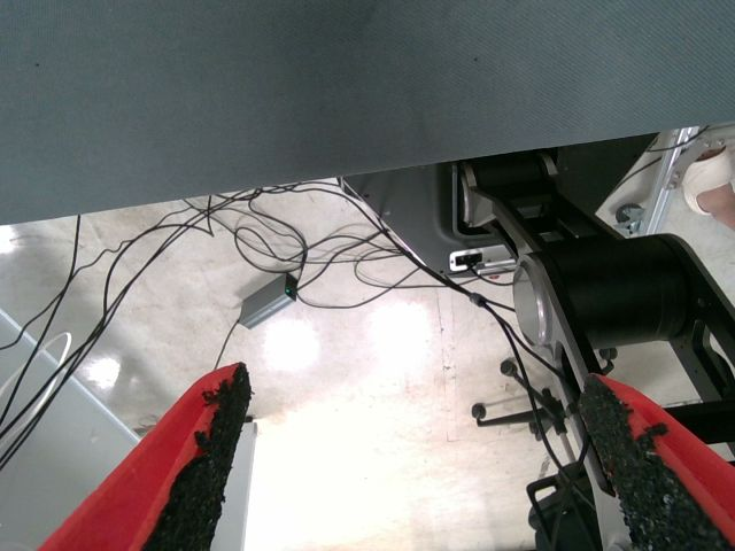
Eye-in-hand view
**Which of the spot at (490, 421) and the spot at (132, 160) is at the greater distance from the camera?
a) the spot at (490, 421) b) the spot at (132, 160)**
a

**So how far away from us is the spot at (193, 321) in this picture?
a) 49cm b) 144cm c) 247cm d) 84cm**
b

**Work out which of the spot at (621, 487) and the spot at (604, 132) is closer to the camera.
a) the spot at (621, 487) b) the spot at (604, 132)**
a

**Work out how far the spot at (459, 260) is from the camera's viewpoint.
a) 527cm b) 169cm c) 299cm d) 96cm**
d

